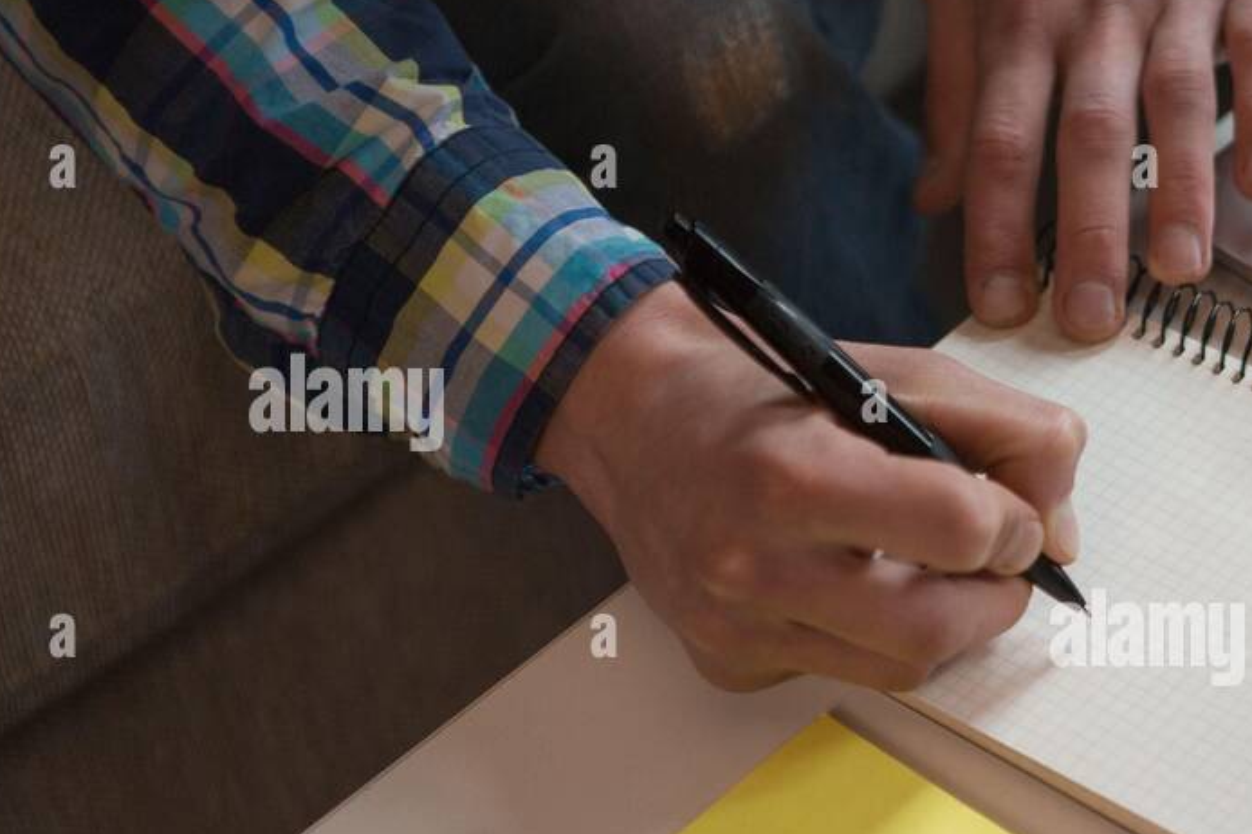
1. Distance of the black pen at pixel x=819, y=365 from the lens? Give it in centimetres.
Approximately 83.7 centimetres.
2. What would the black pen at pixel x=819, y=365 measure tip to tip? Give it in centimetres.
Approximately 12.9 centimetres.
